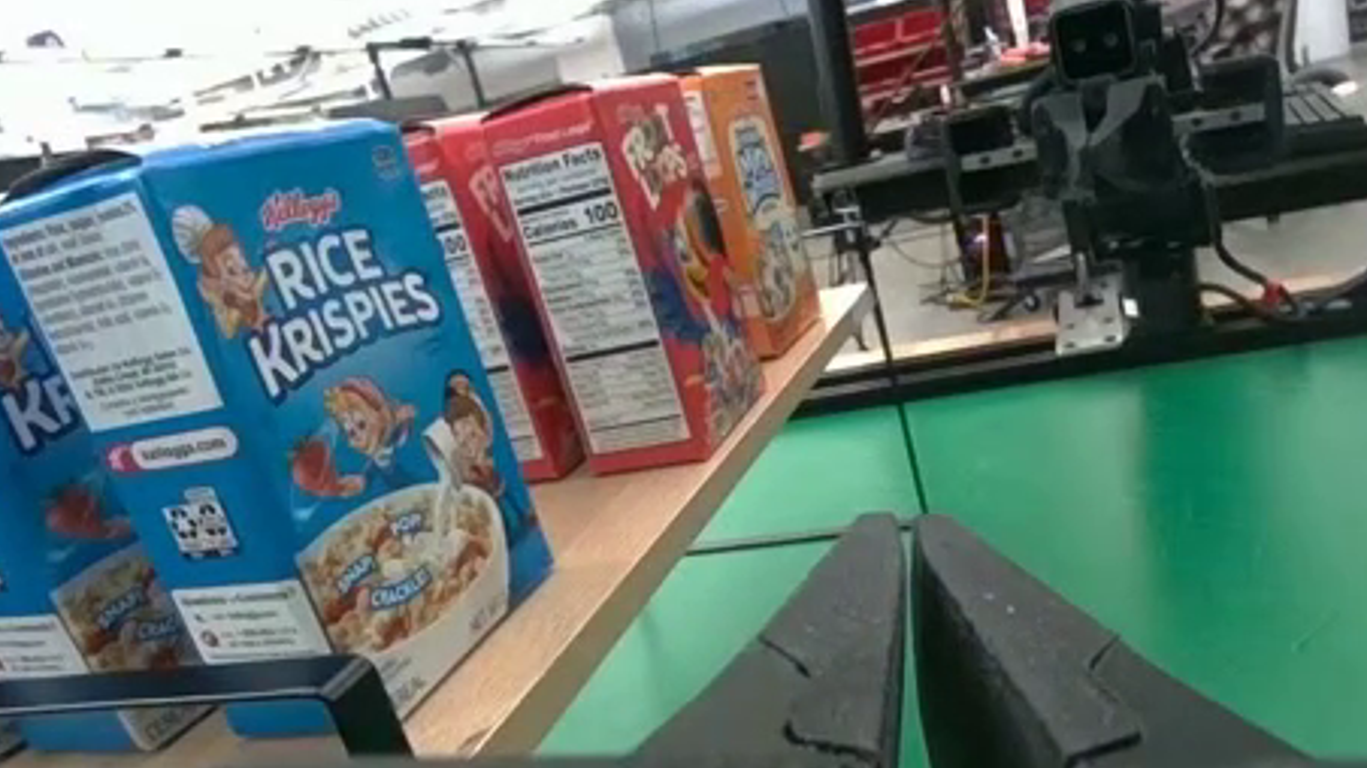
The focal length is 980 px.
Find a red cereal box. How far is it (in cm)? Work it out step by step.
Position in the image: (597, 161)
Endpoints: (569, 92), (673, 462)
Apparent size = √((673 - 569)² + (462 - 92)²) = 384 px
True size ≈ 11.7 cm
Depth = focal length · true size / apparent size = 980 · 11.7 / 384 = 29.9 cm
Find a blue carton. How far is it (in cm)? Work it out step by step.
Position in the image: (246, 300)
Endpoints: (183, 149), (438, 678)
Apparent size = √((438 - 183)² + (678 - 149)²) = 587 px
True size ≈ 11.8 cm
Depth = focal length · true size / apparent size = 980 · 11.8 / 587 = 19.7 cm
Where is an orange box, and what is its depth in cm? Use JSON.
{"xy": [778, 300], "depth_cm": 43.0}
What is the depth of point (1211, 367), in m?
0.703
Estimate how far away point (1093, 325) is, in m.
0.791
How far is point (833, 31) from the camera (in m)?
1.253
